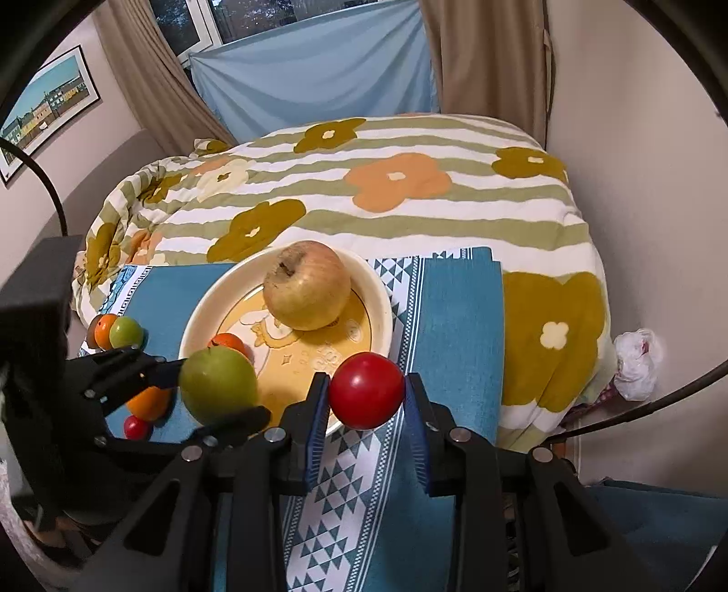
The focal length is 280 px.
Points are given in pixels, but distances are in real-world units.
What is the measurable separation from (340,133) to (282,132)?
33.2cm

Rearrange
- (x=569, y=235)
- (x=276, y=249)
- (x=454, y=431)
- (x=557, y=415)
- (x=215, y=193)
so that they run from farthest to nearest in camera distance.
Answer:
1. (x=215, y=193)
2. (x=569, y=235)
3. (x=557, y=415)
4. (x=276, y=249)
5. (x=454, y=431)

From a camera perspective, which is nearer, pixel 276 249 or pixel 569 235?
pixel 276 249

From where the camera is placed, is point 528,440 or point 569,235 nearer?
point 528,440

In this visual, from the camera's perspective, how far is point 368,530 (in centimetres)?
14.8

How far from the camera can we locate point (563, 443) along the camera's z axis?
2.222ft

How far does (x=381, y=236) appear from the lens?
57.8 centimetres

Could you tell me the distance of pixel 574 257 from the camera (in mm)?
414

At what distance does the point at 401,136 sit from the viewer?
799 mm

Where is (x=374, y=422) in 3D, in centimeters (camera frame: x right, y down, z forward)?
(0.3, 4.4, 10.4)

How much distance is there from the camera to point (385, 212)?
0.618 m

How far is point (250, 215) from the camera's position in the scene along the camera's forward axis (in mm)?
725

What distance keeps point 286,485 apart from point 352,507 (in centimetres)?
13.4

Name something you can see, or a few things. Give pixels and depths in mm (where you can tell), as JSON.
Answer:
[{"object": "green apple", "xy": [219, 385], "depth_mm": 136}, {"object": "plate", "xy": [380, 296], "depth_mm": 213}, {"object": "small red fruit", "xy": [135, 427]}, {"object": "flowered quilt", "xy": [410, 205], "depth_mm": 612}]

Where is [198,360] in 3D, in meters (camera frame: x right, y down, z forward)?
(-0.098, 0.029, 0.140)

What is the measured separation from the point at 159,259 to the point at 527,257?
3.444 ft

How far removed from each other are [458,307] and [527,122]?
1282 millimetres

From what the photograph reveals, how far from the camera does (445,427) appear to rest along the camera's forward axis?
0.080 m
